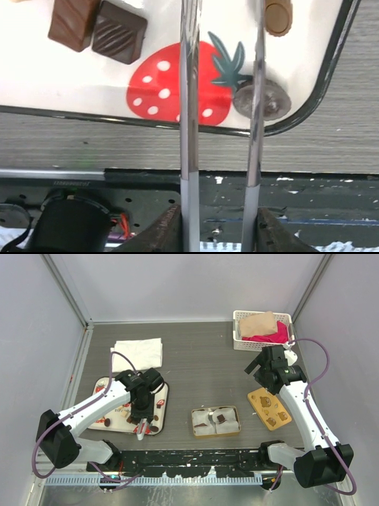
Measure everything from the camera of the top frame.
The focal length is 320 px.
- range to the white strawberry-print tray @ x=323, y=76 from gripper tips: 108 mm.
